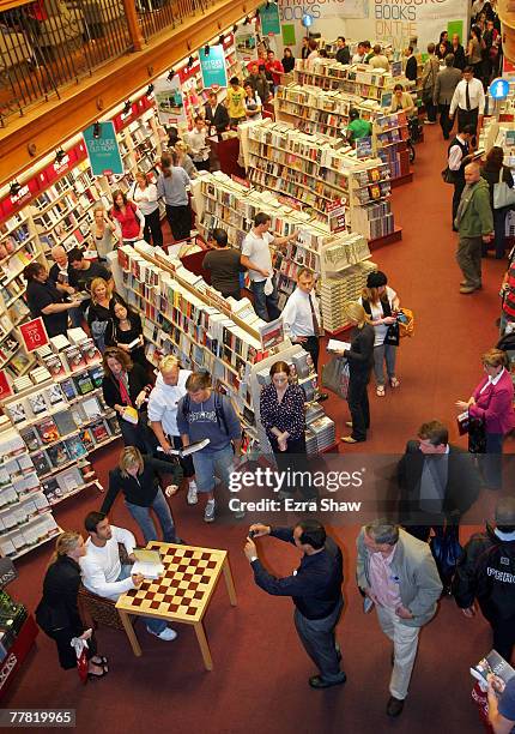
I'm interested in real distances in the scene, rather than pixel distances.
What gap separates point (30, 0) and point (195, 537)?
19.1ft

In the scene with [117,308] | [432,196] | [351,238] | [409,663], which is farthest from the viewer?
[432,196]

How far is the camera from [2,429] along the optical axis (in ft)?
19.8

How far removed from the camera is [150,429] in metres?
6.27

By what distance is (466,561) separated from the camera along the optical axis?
13.7 feet

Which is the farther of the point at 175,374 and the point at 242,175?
the point at 242,175

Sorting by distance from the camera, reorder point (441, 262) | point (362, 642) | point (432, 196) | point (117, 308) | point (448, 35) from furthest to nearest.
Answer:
1. point (448, 35)
2. point (432, 196)
3. point (441, 262)
4. point (117, 308)
5. point (362, 642)

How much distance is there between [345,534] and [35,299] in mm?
4529

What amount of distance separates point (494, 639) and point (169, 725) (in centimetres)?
234

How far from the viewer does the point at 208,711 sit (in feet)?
15.9

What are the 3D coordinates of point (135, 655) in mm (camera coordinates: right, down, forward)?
(-947, 2244, 5281)

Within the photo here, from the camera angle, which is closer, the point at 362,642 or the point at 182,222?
the point at 362,642

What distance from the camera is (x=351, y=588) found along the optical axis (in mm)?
5523

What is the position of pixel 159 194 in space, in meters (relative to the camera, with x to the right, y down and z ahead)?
(-1.57, -2.77, 10.91)

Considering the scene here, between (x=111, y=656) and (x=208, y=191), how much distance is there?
735cm

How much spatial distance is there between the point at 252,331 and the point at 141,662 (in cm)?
307

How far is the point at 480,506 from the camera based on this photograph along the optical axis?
5.96 m

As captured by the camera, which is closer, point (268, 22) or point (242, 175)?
point (242, 175)

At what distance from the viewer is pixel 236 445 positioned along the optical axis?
22.4ft

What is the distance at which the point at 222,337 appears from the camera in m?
6.82

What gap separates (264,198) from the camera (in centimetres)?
979

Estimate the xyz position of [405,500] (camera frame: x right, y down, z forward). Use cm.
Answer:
(106, 96, 486)

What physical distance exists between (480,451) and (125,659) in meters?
3.40
